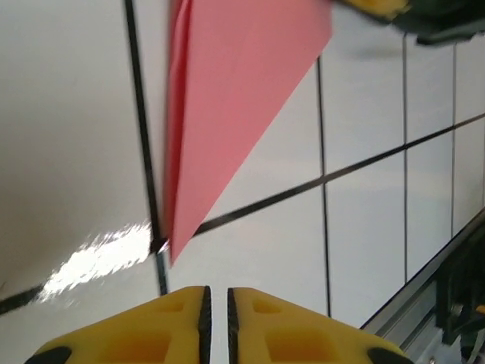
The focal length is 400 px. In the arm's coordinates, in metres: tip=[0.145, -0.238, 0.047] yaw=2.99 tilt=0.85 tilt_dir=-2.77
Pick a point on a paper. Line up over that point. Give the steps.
Paper: pixel (226, 68)
Spot straight below the gripper: (126, 262)
Offset right in the image ≈ 0.042 m
Offset up in the image ≈ 0.064 m
Image right, in the arm's axes = (cos(yaw), sin(yaw)) = (cos(2.99), sin(2.99)) = (-0.989, 0.151)
Image up, in the arm's axes = (-sin(yaw), cos(yaw)) = (-0.151, -0.989)
Move = offset right * image right + offset up * image up = 0.042 * (-0.989, 0.151) + 0.064 * (-0.151, -0.989) = (-0.051, -0.057) m
New position = tip + move = (0.145, -0.238) + (-0.051, -0.057) = (0.094, -0.295) m
Length of the move = sqrt((-0.051)^2 + (-0.057)^2) = 0.076 m
Lined up before moving (within 0.02 m)? 0.076 >= 0.02, so no
